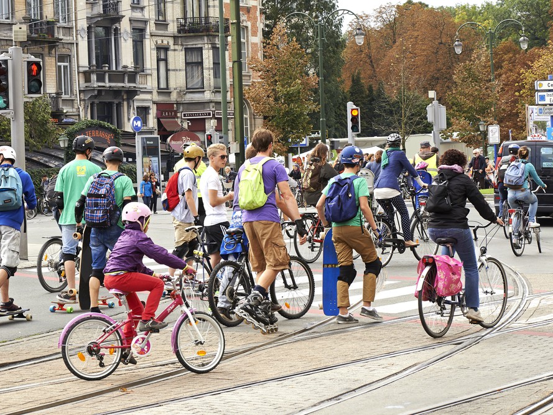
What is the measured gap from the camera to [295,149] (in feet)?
238

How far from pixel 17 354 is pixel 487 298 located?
462 centimetres

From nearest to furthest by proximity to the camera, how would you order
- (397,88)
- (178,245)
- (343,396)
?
(343,396)
(178,245)
(397,88)

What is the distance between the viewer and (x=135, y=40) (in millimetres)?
51563

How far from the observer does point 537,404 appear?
6.38 m

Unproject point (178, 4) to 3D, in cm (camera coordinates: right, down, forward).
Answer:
(-547, -1130, 5421)

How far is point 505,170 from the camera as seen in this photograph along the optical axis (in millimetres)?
19903

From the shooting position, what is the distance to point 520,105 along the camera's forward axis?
193ft

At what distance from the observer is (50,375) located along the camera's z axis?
7836 mm

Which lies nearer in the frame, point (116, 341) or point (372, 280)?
point (116, 341)

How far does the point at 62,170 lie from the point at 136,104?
4149 cm

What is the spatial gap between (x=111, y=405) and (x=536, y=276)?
845 centimetres

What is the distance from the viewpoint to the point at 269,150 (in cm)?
965

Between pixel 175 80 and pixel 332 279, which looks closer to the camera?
pixel 332 279

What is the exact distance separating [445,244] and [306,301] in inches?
73.7

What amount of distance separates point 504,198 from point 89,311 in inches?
462

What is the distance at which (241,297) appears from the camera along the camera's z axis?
978 cm

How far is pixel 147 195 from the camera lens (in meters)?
34.1

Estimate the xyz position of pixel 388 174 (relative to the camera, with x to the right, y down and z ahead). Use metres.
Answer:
(1.75, -0.51, 15.17)

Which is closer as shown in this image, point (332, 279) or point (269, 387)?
point (269, 387)

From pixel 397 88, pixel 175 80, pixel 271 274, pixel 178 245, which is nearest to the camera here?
pixel 271 274

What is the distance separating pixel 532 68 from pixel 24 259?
4989 centimetres

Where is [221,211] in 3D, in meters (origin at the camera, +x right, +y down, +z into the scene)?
(-0.61, 0.04, 10.84)
